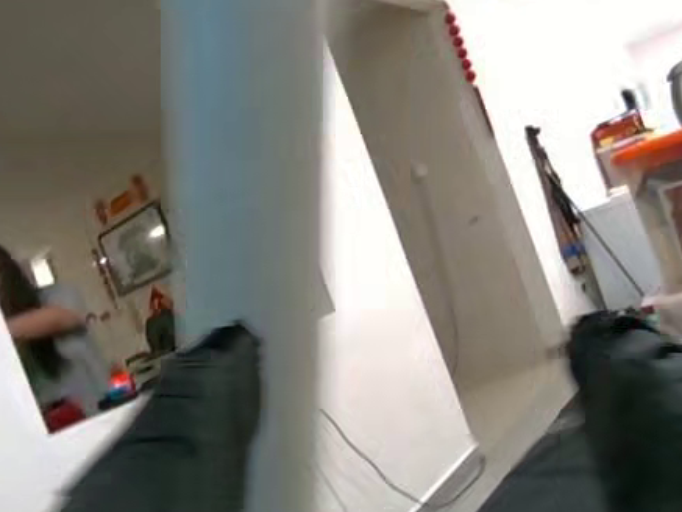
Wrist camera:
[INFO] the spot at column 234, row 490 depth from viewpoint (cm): 8
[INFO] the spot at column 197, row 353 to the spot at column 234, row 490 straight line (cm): 2
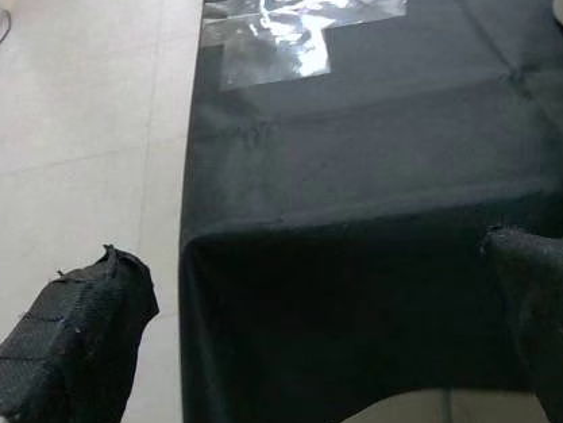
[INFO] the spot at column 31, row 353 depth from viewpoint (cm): 7
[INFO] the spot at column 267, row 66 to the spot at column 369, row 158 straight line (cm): 9
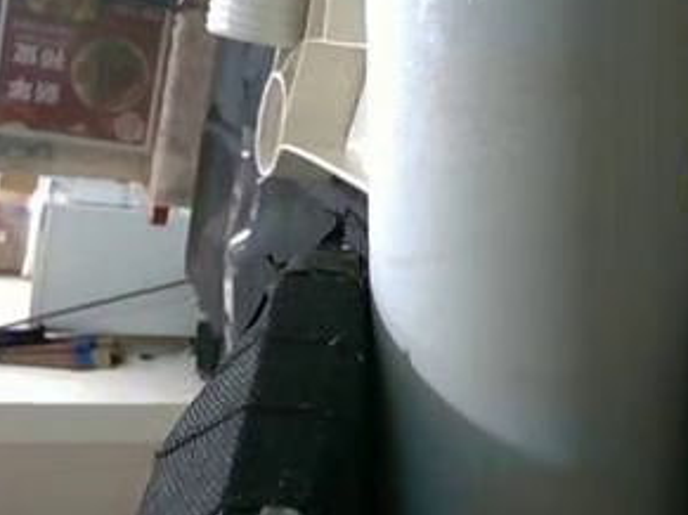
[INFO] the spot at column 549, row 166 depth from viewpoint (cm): 7
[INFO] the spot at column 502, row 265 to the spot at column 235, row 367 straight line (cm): 2
